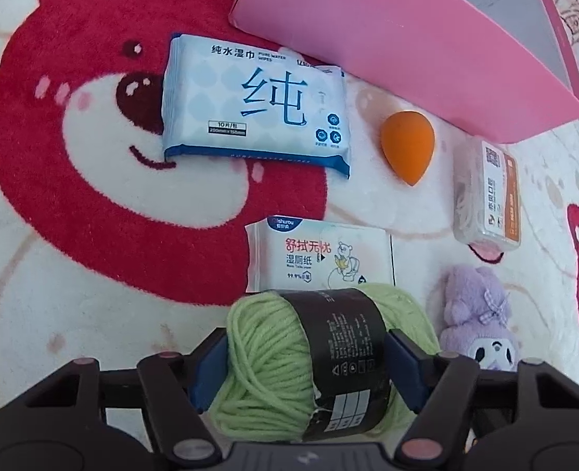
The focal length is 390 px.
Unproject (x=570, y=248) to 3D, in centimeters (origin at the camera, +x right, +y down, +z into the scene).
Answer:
(33.5, 1.3, 37.6)

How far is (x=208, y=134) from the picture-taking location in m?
0.202

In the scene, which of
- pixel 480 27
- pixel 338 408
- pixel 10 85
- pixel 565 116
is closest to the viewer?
pixel 338 408

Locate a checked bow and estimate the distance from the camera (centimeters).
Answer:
[495,310], 24.8 centimeters

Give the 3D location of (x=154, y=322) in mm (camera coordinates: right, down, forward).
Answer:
(-67, 43, 180)

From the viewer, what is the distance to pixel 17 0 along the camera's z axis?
0.174 metres

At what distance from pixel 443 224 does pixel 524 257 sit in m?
0.116

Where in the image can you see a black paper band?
[328, 368]

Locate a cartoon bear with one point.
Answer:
(137,242)

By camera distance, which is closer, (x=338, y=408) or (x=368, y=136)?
(x=338, y=408)

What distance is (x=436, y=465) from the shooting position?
5.4 centimetres

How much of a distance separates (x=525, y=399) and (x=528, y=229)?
13.17 inches

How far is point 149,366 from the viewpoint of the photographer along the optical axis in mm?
94

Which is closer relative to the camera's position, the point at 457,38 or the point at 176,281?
the point at 176,281

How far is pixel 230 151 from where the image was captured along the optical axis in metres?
0.213

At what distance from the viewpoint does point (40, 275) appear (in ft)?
0.521

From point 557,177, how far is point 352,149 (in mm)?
314

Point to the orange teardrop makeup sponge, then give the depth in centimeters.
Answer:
(406,144), 25.9 centimeters

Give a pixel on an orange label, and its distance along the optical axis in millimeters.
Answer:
(489, 196), 280 millimeters

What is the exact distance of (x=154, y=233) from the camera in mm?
192

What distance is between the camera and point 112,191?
0.186 m

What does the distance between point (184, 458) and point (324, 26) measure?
0.814 feet
